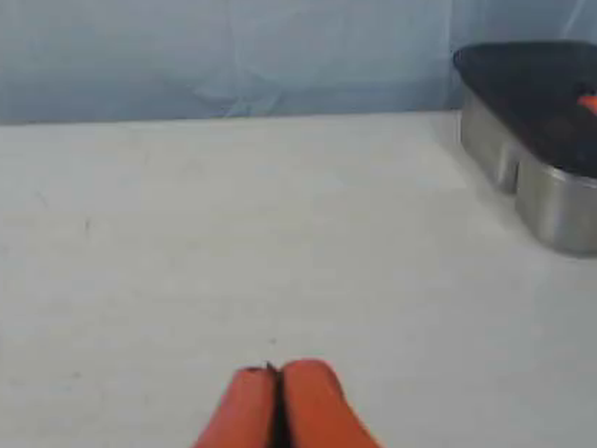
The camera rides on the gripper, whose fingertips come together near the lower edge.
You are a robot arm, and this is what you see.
Give me the fingertip distance to the black lid at (594, 144). 42.9 centimetres.
